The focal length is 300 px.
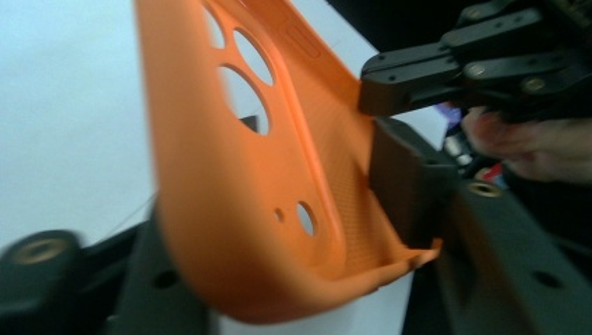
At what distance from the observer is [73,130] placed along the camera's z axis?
6.93 inches

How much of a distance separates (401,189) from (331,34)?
350mm

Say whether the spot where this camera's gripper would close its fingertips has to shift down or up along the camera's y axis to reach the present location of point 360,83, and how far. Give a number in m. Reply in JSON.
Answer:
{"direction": "up", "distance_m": 0.033}

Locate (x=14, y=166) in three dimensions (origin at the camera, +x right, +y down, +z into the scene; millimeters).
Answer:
(-143, -1, 153)

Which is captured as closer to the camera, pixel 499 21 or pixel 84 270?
pixel 84 270

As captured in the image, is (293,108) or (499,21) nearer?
(293,108)

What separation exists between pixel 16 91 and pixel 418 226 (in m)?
0.219

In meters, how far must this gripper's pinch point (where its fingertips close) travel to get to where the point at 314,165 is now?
0.004

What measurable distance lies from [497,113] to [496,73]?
20 millimetres

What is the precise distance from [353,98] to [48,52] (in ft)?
0.633

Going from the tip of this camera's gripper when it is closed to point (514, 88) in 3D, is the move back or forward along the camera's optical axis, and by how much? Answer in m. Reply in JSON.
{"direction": "forward", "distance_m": 0.018}

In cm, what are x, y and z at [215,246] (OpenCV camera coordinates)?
(-1.3, 1.3, 5.0)

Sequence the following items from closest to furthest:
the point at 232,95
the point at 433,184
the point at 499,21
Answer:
the point at 433,184, the point at 499,21, the point at 232,95

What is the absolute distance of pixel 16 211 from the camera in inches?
5.73

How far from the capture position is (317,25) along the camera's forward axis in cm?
38.8

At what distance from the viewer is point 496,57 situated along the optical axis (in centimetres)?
14.2

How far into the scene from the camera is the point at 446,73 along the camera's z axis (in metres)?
0.129

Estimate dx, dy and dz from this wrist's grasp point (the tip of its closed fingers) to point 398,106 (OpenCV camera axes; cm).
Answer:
(4.2, -2.3, 3.0)

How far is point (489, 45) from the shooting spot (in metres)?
0.138

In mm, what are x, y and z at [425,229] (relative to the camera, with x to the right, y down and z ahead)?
(40, 19, 94)

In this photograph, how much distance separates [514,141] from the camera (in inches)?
5.41

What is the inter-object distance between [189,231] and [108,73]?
203 millimetres

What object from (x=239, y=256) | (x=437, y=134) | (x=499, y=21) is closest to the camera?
(x=239, y=256)

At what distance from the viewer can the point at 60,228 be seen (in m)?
0.151

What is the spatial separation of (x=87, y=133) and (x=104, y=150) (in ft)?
0.046

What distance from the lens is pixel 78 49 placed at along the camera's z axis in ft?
0.660
